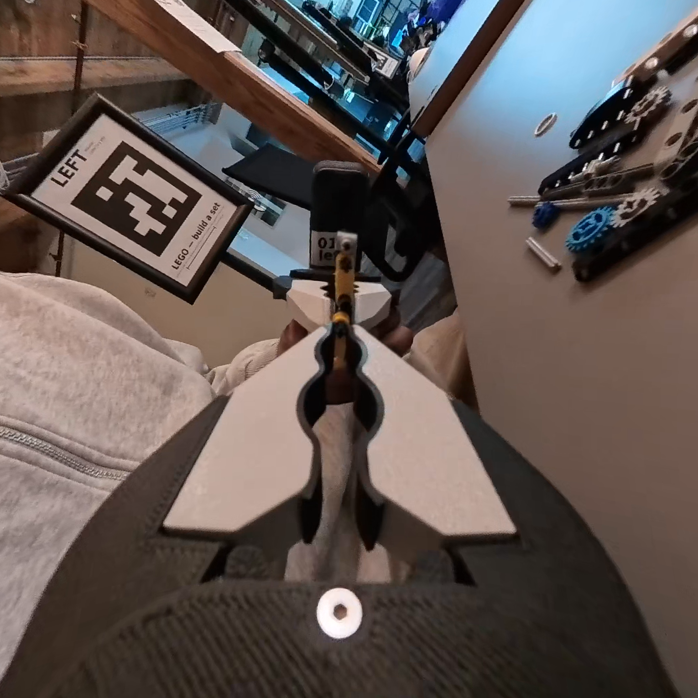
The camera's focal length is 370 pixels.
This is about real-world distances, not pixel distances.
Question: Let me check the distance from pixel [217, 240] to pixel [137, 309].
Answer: 3911 millimetres

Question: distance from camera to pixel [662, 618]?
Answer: 84 millimetres

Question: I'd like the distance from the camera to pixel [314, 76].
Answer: 691 millimetres

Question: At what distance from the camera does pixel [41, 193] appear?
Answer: 584 millimetres

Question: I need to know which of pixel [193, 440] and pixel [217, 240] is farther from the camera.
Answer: pixel [217, 240]

